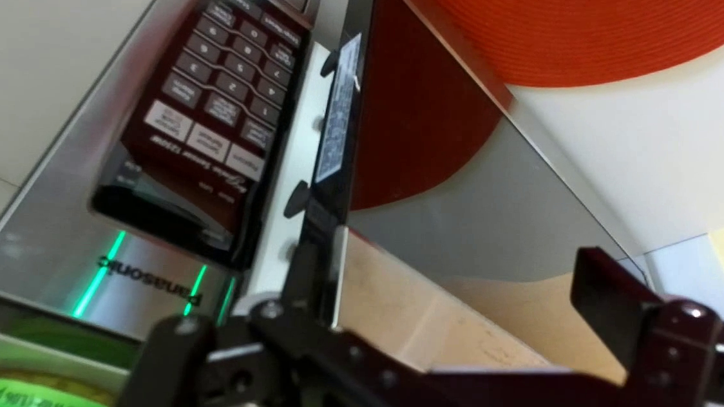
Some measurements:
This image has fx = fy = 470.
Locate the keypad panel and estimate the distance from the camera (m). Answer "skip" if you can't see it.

(217, 105), 0.240 metres

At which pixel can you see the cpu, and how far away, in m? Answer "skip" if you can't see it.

skip

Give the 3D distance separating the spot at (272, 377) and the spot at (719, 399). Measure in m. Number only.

0.107

